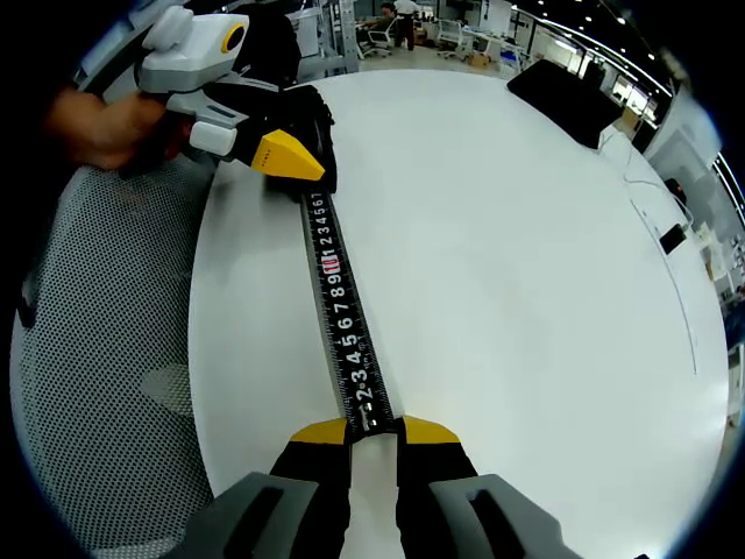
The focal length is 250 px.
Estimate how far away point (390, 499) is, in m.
0.11
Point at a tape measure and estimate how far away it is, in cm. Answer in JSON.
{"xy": [350, 352], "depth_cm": 12.1}
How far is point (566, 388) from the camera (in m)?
0.12
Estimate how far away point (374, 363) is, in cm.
11.9
